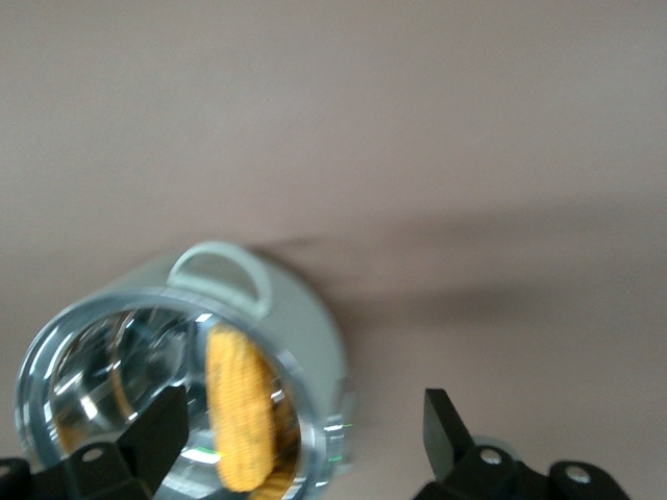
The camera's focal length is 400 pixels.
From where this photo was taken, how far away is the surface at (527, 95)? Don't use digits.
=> Thirty-four centimetres.
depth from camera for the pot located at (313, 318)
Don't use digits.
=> Thirty-six centimetres.
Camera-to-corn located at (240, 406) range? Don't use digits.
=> Thirty-three centimetres.
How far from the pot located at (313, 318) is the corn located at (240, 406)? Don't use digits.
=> Nine centimetres.
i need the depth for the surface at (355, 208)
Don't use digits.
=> Thirty-eight centimetres.
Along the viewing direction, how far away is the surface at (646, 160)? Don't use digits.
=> Thirty-five centimetres.
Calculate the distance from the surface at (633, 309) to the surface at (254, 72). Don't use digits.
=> Forty-one centimetres.
